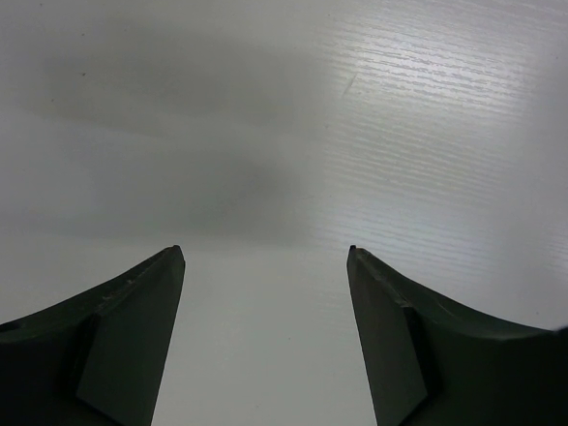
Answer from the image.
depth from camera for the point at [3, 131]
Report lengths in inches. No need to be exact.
Close to 7 in.
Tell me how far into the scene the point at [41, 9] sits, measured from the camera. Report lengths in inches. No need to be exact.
It's 6 in away.
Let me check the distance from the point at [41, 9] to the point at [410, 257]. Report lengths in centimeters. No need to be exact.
Estimated: 22 cm.
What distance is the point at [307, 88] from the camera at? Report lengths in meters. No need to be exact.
The point at [307, 88] sits about 0.18 m away.
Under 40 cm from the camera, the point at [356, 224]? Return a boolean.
true
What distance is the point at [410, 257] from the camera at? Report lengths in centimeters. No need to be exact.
That's 22 cm.
